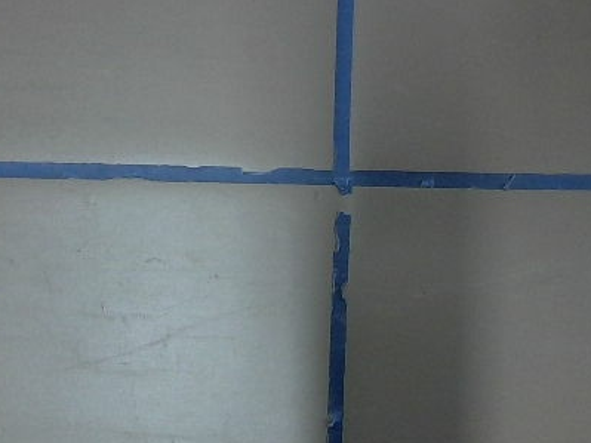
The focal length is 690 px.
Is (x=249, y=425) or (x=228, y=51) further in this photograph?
(x=249, y=425)

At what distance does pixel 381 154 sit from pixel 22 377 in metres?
0.27

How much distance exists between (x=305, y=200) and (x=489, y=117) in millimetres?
124

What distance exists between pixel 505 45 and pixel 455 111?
49 mm

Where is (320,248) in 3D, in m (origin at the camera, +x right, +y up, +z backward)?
(0.016, -0.017, -0.434)

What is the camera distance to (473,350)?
0.44 metres

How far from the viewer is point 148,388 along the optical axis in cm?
44.6

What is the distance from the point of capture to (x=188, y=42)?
41.9 centimetres

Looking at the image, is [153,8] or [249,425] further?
[249,425]

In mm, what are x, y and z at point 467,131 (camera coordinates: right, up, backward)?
(106, 56, -425)

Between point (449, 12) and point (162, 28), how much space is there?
0.17 m

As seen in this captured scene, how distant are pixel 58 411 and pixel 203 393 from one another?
0.10m

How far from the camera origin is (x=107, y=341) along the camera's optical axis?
44.2 cm

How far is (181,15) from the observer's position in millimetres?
417

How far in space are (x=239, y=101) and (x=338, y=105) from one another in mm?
61

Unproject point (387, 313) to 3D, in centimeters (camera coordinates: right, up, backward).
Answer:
(5.9, -5.9, -43.9)

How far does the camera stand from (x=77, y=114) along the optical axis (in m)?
0.42

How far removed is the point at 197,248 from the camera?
43.4 cm

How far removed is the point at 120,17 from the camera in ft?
1.37

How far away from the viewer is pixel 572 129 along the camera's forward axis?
424 millimetres
